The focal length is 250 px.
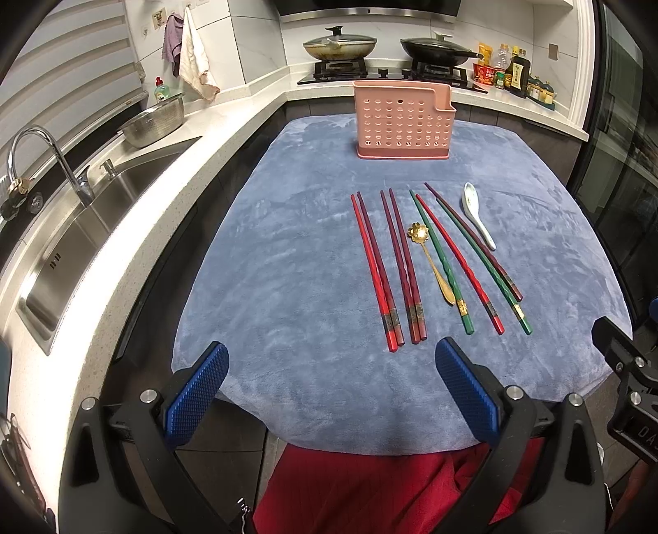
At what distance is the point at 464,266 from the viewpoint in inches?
10.82

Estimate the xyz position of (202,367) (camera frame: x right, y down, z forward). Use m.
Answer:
(-0.050, 0.040, 0.085)

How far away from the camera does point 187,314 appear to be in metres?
0.284

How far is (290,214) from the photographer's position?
369 millimetres

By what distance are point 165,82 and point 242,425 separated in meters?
1.261

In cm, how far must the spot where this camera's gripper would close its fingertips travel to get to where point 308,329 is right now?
13.2

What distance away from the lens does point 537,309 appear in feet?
0.745

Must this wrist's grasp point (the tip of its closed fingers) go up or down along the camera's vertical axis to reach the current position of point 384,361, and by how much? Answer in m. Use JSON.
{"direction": "down", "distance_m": 0.056}

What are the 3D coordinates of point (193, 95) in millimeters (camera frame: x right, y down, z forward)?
(-540, -681, 726)

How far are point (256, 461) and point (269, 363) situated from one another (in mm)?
692

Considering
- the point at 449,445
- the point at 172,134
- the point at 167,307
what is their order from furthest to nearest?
the point at 172,134 → the point at 167,307 → the point at 449,445

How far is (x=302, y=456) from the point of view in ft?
0.671

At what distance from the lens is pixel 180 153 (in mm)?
473

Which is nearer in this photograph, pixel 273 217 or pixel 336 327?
pixel 336 327

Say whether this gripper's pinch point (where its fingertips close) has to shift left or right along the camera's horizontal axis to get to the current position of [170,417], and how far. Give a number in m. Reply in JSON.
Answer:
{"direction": "left", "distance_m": 0.050}

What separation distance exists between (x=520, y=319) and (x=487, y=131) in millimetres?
570

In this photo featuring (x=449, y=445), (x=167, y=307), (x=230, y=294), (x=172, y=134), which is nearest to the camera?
(x=449, y=445)

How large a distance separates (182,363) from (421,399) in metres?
0.266

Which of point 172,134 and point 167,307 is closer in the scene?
point 167,307

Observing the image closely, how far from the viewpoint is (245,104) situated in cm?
66.4

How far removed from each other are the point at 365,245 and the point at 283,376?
0.597 feet

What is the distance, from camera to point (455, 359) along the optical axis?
0.087 metres

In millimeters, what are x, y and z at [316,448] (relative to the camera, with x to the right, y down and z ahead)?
(-13, 179, 202)

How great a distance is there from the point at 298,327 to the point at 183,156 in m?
0.451

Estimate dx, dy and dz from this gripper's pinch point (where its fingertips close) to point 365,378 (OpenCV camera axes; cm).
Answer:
(3.4, 7.0, 8.9)

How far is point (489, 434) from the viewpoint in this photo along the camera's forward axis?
0.174 feet

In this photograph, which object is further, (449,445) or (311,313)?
(311,313)
